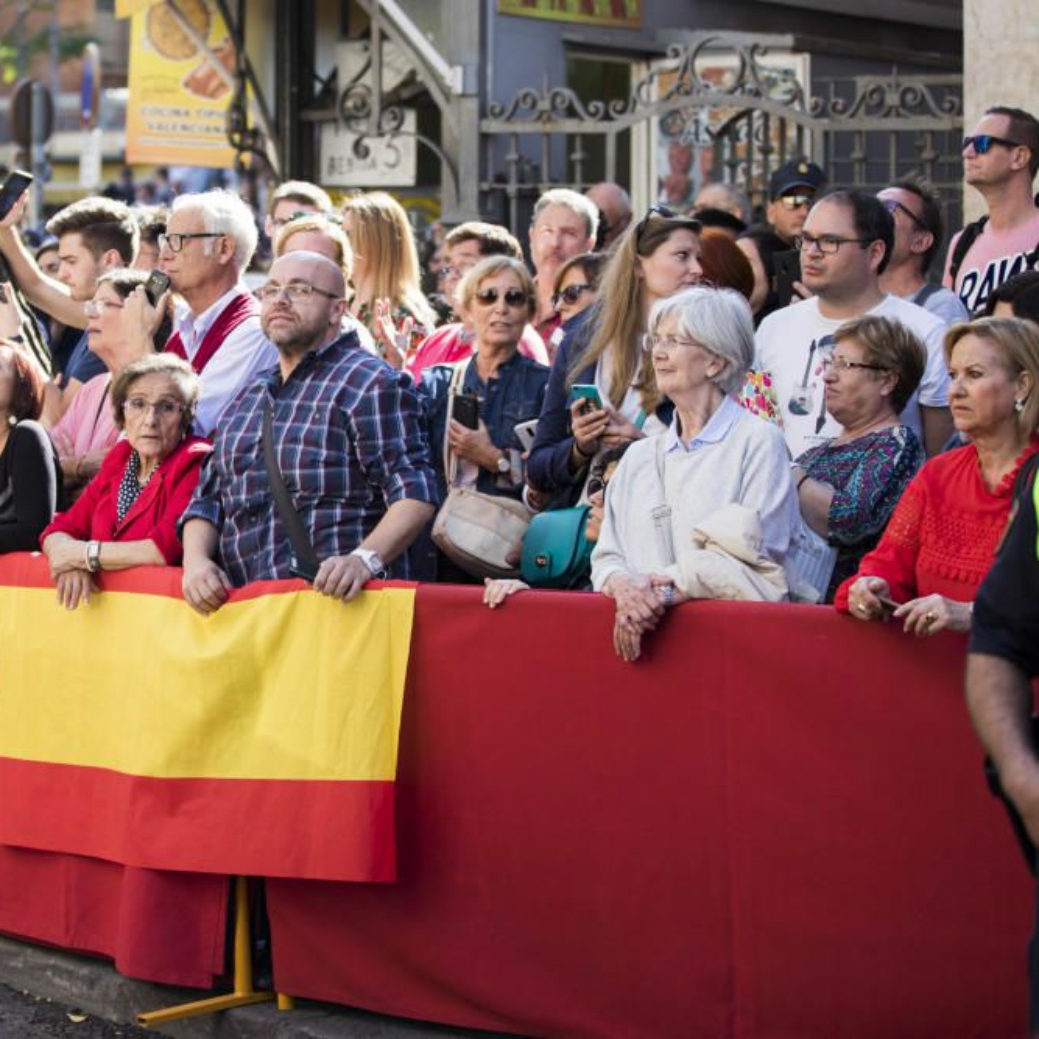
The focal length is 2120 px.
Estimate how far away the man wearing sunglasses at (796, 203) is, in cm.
850.8
